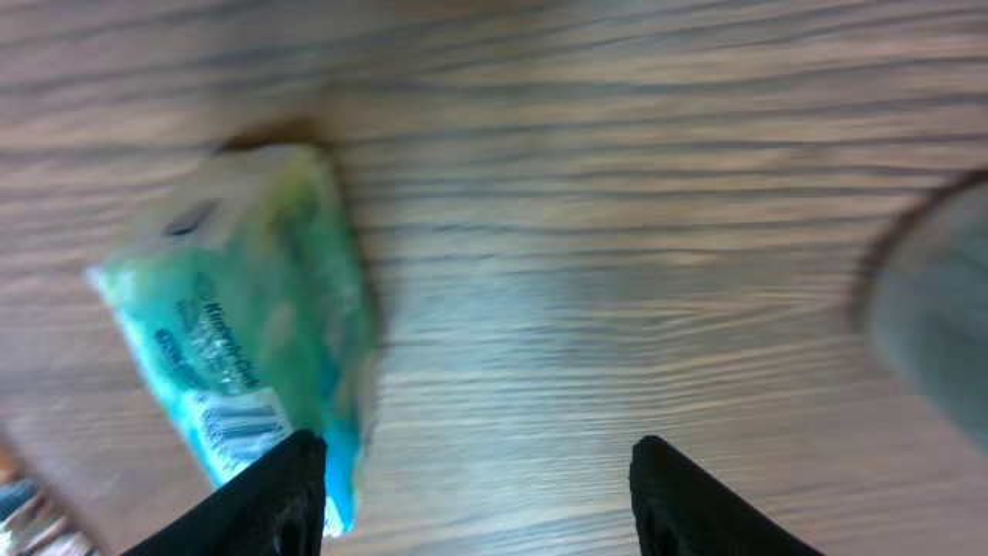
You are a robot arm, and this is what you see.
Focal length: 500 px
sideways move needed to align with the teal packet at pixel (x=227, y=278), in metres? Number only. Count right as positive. -0.04
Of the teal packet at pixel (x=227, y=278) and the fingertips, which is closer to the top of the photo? the teal packet at pixel (x=227, y=278)
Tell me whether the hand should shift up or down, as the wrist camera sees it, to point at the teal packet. up
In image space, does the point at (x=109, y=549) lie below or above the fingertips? below
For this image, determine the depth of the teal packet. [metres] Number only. 0.08
